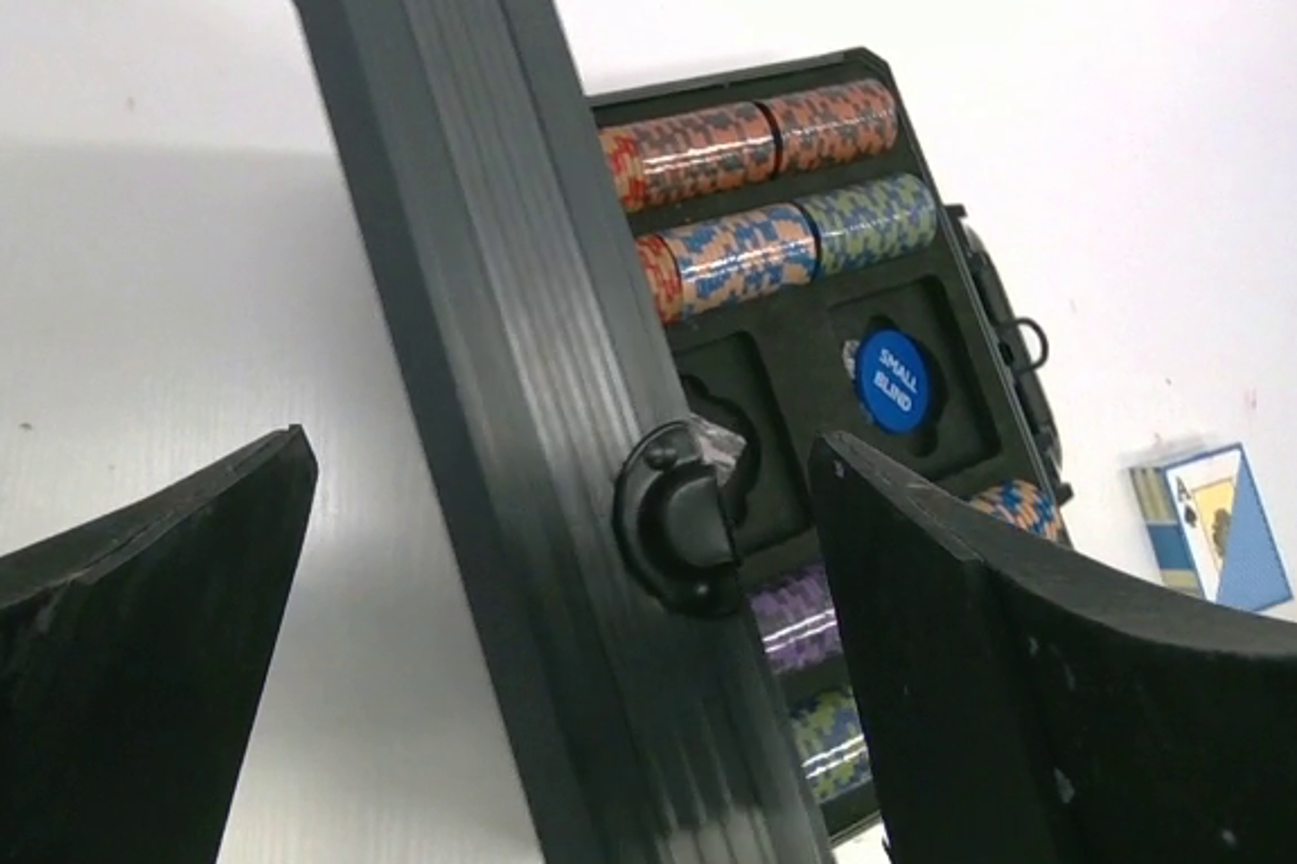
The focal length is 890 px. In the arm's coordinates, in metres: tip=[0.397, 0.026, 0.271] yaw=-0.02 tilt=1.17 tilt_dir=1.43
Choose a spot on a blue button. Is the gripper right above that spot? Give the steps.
Blue button: at (894, 384)
Where the gripper would land: (548, 462)
Offset right in the image ≈ 0.215 m
Offset up in the image ≈ 0.073 m
Image right, in the arm's axes = (cos(yaw), sin(yaw)) = (cos(-0.02), sin(-0.02)) = (1.000, -0.020)
Image up, in the arm's axes = (-sin(yaw), cos(yaw)) = (0.020, 1.000)
Move = offset right · image right + offset up · image up = 0.215 · (1.000, -0.020) + 0.073 · (0.020, 1.000) = (0.216, 0.069) m
New position = tip + move = (0.397, 0.026) + (0.216, 0.069) = (0.613, 0.095) m
Distance to move = √(0.216² + 0.069²) = 0.227 m
Lined up (within 0.02 m)? 0.227 ≥ 0.02, so no
